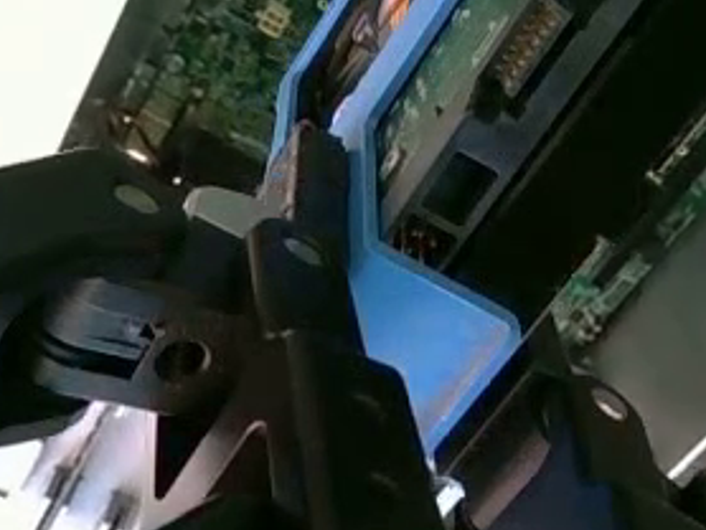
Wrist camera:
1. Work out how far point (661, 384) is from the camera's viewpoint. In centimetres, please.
approx. 41.1 centimetres
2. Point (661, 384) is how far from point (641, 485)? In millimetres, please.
approx. 314 millimetres
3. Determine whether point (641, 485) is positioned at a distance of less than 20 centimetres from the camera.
yes
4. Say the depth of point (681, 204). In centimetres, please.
approx. 46.1 centimetres
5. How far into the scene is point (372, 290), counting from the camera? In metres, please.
approx. 0.130 metres
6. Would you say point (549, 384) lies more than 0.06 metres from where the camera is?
yes
